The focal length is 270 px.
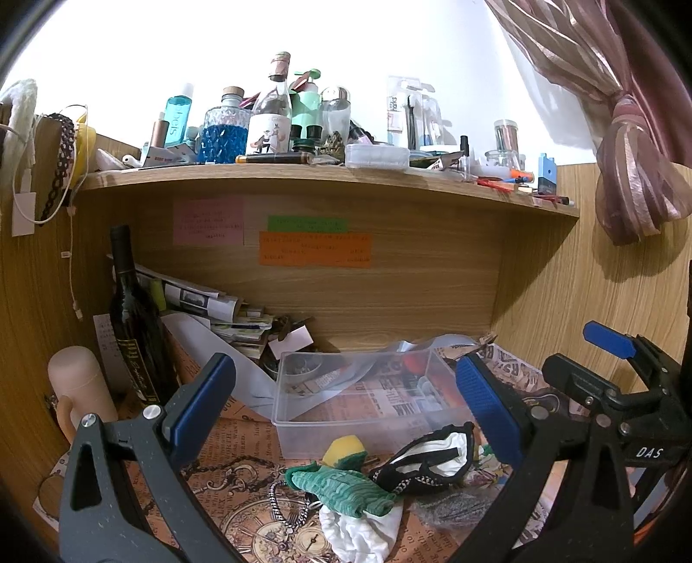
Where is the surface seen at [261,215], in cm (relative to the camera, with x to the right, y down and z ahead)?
(-15.2, -11.5, 45.4)

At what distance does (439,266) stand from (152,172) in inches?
20.56

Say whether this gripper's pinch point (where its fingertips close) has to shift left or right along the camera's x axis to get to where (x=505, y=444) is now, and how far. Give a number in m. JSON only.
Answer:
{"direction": "right", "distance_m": 0.051}

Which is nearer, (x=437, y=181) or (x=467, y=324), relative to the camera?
(x=437, y=181)

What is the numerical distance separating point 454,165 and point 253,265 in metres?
0.375

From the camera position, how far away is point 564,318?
1.174 ft

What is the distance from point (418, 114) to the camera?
16.09 inches

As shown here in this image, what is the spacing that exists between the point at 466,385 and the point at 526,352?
49.7 centimetres

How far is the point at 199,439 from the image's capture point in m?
0.067

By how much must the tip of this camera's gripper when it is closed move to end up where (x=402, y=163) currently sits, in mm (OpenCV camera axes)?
(56, -150, 111)

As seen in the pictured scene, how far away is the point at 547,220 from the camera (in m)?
0.396

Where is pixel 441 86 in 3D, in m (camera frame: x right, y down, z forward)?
(0.218, -0.438, 0.457)

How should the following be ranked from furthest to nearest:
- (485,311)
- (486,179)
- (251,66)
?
(485,311) → (251,66) → (486,179)

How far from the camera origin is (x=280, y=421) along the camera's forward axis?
270 millimetres

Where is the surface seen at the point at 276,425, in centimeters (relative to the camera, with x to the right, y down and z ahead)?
(-7.5, 15.6, 24.8)

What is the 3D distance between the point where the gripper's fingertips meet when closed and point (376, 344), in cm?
43.7

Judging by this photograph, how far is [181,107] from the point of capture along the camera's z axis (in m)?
0.282

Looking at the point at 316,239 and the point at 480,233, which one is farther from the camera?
the point at 480,233

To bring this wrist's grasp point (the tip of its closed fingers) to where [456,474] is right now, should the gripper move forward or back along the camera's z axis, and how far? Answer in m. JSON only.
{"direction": "forward", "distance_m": 0.056}

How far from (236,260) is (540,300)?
23.46 inches

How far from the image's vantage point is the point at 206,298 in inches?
13.41

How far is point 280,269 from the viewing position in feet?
1.582

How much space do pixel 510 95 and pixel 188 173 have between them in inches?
29.07

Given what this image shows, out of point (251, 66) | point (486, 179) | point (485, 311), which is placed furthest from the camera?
point (485, 311)

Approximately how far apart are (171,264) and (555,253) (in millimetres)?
735

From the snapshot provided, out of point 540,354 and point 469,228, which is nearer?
point 540,354

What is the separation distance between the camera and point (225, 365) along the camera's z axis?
96 mm
